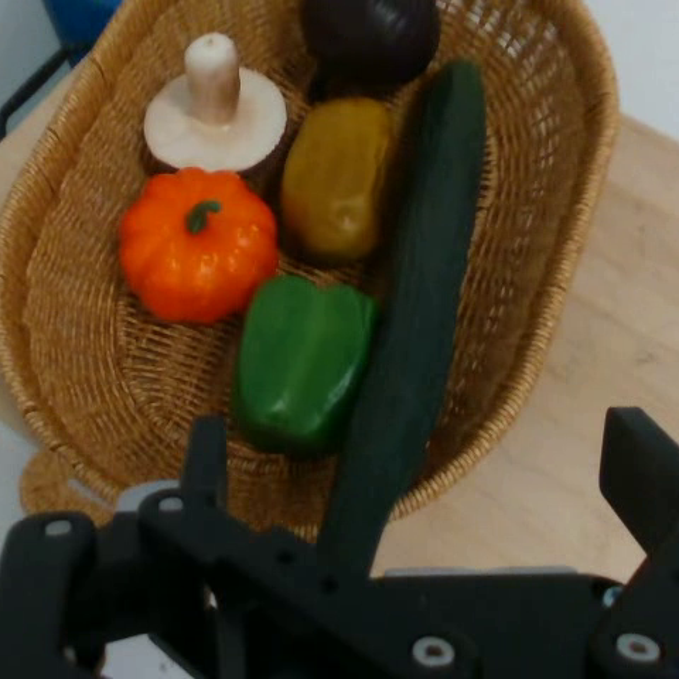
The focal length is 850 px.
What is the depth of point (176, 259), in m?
0.42
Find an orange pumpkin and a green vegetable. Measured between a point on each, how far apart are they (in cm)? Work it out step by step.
Orange pumpkin: at (197, 248), depth ≈ 42.1 cm
Green vegetable: at (307, 333), depth ≈ 38.8 cm
Gap across the image ≈ 6.8 cm
Depth gap = 42.1 - 38.8 = 3.3 cm
Total distance = √(gap across the image² + depth gap²) = √(6.8² + 3.3²) = 7.6 cm
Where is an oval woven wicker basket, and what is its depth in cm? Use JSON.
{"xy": [109, 382], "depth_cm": 45.2}
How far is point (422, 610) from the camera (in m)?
0.10
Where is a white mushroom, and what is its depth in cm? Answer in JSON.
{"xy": [219, 116], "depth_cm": 46.1}
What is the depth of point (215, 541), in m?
0.12
